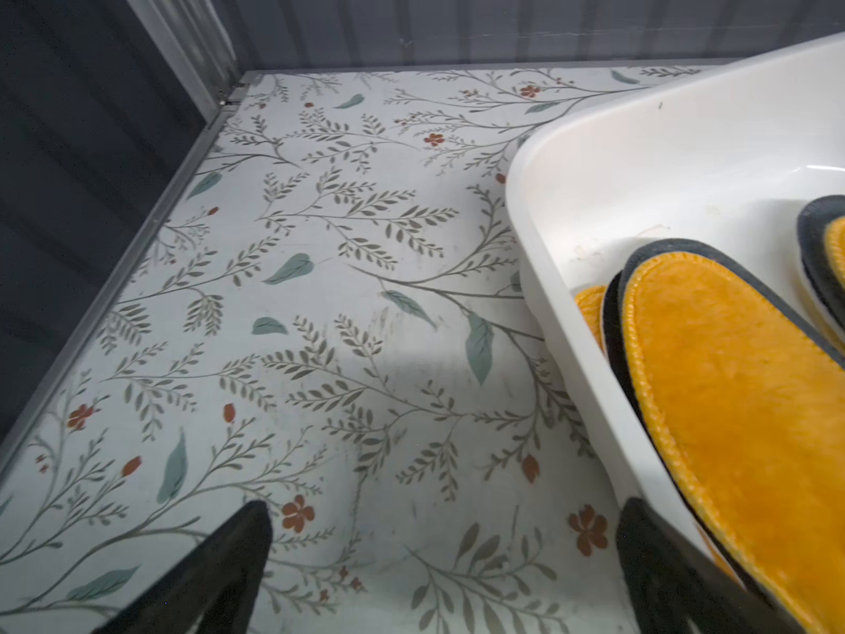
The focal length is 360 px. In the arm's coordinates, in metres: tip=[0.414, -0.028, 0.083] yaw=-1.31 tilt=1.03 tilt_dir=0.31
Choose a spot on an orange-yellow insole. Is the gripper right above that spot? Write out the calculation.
Orange-yellow insole: at (758, 439)
Spot straight below the gripper: (455, 531)
Error right in the picture ≈ 0.112 m
Error up in the picture ≈ 0.026 m
Picture right, in the arm's axes = (cos(yaw), sin(yaw)) = (cos(-1.31), sin(-1.31)) = (0.258, -0.966)
Picture up, in the arm's axes = (-sin(yaw), cos(yaw)) = (0.966, 0.258)
Move = error right * picture right + error up * picture up = 0.112 * (0.258, -0.966) + 0.026 * (0.966, 0.258) = (0.054, -0.101) m
Goal = tip + move = (0.414, -0.028) + (0.054, -0.101) = (0.468, -0.129) m
Distance to move = sqrt(0.054^2 + (-0.101)^2) = 0.115 m
Lined up (within 0.02 m)? 0.115 >= 0.02, so no
